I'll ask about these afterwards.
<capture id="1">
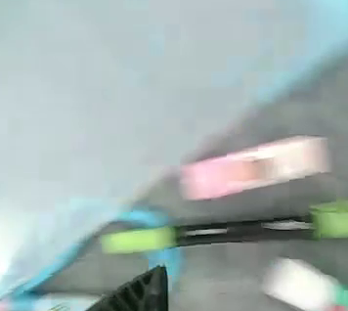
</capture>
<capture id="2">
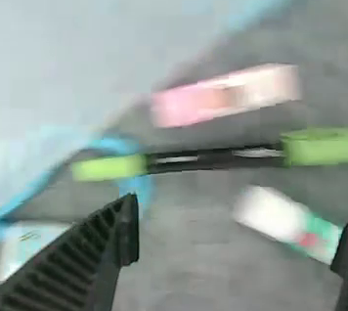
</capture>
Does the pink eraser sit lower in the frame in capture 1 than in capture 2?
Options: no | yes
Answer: yes
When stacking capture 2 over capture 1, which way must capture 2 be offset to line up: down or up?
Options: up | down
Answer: down
